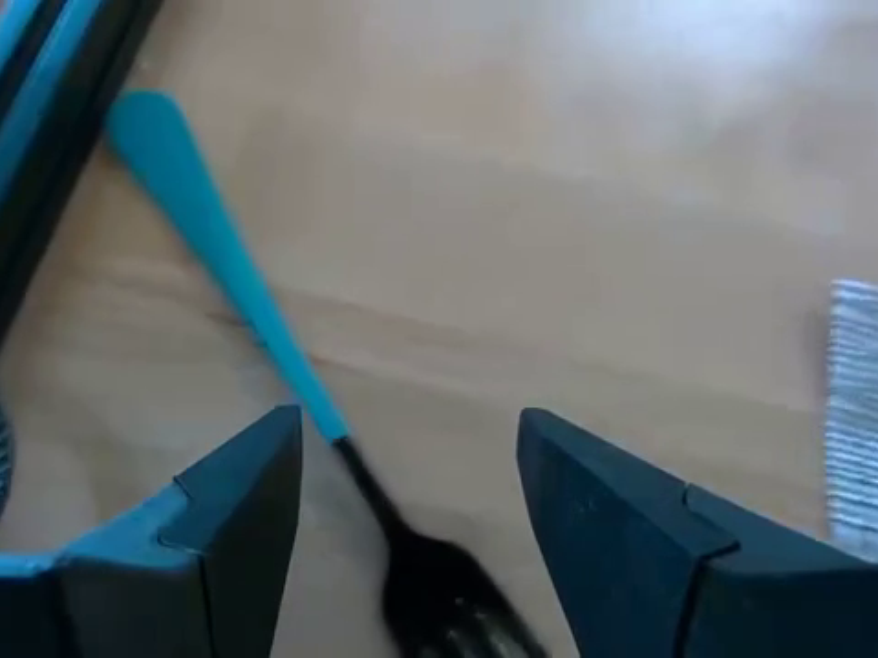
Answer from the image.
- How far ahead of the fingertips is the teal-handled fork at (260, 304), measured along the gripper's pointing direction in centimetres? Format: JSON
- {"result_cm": 2.6}
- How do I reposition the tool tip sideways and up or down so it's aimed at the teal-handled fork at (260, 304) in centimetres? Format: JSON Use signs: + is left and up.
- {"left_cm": 3.3, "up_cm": 1.8}
